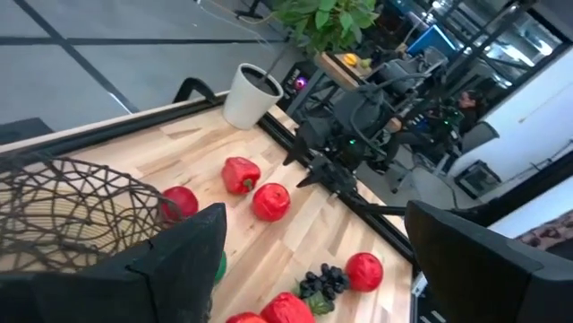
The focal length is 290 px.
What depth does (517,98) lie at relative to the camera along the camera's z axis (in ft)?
13.394

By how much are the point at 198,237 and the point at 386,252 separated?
0.815 metres

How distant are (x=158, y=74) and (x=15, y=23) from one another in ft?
2.656

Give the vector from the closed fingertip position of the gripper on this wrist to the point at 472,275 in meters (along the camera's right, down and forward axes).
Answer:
(0.036, 0.009, -0.038)

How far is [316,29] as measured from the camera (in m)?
0.585

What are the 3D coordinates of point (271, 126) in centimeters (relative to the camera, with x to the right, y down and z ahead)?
(-5.3, -11.2, 87.5)

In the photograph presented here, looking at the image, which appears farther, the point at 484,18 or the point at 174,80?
the point at 484,18

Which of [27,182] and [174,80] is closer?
[27,182]

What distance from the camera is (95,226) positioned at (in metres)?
0.392

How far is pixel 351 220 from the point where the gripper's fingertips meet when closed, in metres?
0.735

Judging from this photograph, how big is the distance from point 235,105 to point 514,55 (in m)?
4.873

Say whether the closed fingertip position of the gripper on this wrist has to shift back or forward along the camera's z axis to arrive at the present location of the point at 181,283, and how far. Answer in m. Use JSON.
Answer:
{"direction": "back", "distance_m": 0.036}

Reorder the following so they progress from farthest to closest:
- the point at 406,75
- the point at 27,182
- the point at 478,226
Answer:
the point at 406,75
the point at 27,182
the point at 478,226

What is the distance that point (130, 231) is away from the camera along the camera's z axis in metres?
0.406

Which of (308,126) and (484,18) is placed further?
(484,18)

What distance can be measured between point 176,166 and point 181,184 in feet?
0.151

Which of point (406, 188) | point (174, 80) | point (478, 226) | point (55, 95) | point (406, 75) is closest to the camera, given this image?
point (478, 226)

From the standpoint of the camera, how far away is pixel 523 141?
4164 millimetres

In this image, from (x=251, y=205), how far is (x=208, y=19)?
11.731ft

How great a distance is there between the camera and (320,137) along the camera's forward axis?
1.589 ft

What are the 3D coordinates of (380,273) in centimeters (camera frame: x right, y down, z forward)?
(19.0, 22.7, 60.5)

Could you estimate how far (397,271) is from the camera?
0.772 metres

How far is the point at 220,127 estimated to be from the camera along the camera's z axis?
74.9 centimetres

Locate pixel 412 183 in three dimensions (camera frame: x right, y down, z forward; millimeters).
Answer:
(1600, 248, 3769)

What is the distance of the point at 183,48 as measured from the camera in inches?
106.19

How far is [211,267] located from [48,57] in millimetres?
2199

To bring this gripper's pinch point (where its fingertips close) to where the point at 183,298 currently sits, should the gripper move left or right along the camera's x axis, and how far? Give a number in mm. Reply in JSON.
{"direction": "left", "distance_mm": 38}
